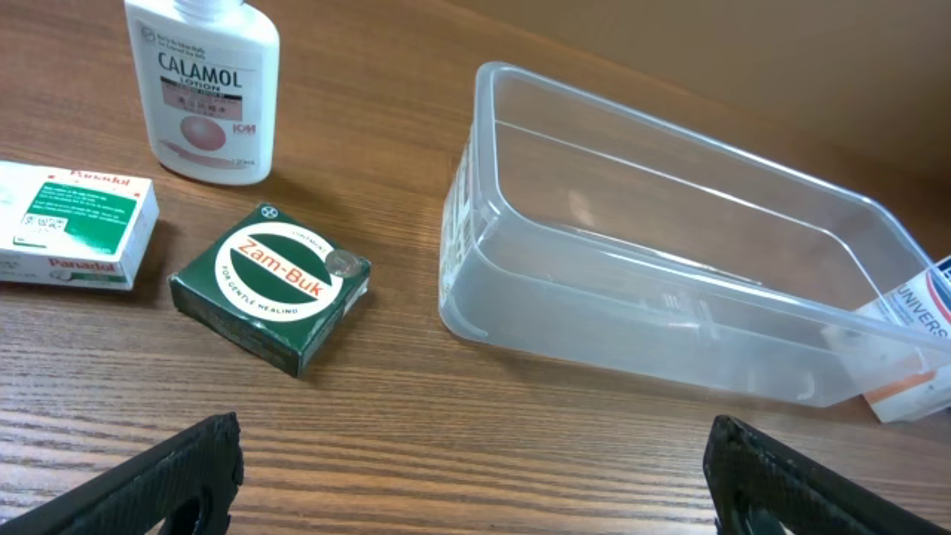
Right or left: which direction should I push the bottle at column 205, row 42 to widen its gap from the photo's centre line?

left

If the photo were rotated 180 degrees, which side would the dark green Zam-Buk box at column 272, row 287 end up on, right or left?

right

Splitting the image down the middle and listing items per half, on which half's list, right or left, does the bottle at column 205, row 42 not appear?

right

